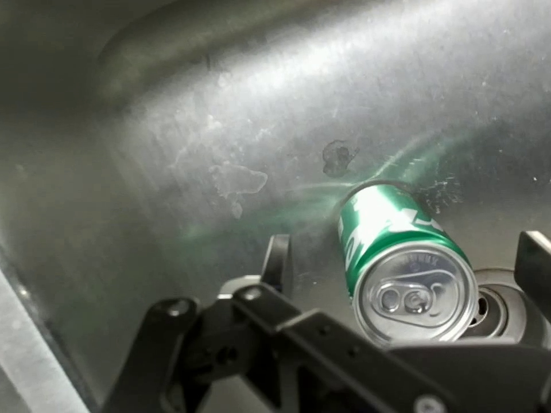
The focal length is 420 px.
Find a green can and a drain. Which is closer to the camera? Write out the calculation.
Green can: pixel (404, 258), depth ~ 17.6 cm
Drain: pixel (493, 312), depth ~ 34.0 cm
Comparison: 17.6 < 34.0
Closer: green can
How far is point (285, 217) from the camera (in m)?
0.277
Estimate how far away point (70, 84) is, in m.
0.205
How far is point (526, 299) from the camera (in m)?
0.311
